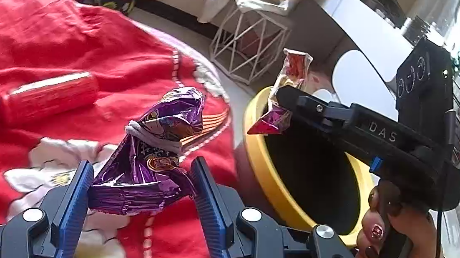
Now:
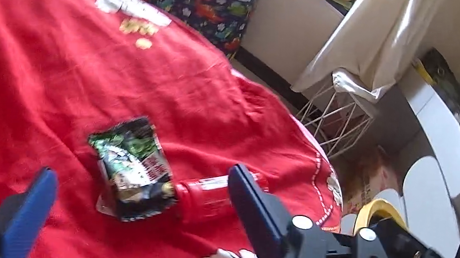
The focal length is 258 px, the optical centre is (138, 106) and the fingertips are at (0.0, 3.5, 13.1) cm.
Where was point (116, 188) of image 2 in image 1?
out of view
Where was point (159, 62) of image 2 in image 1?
out of view
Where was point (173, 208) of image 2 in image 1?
out of view
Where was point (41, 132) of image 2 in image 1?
out of view
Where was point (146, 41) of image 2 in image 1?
out of view
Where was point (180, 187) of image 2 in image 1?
[4, 95]
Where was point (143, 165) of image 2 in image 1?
out of view
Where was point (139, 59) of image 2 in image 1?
out of view
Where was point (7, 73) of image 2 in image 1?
out of view
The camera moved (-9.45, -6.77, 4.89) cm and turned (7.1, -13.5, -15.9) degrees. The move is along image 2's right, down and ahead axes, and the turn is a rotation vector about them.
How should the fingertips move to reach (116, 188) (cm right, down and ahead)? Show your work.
In image 1: out of view, so can't triangulate
Depth ≈ 15.6 cm
Right of the camera ≈ -1.4 cm
Down from the camera ≈ 5.2 cm
From the fingertips = (right, down, depth) − fingertips = (-1.4, 5.2, 15.6) − (0.0, 3.5, 13.1) = (-1.4, 1.7, 2.5) cm
Between the fingers? no
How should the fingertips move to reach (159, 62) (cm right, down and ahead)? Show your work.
In image 1: out of view, so can't triangulate
Depth ≈ 27.3 cm
Right of the camera = (x − centre x) × depth / focal length = (159 − 138) × 27.3 / 258 = 2.2 cm
Down from the camera = (y − centre y) × depth / focal length = (62 − 106) × 27.3 / 258 = -4.7 cm
From the fingertips = (right, down, depth) − fingertips = (2.2, -4.7, 27.3) − (0.0, 3.5, 13.1) = (2.2, -8.2, 14.2) cm
Between the fingers? no
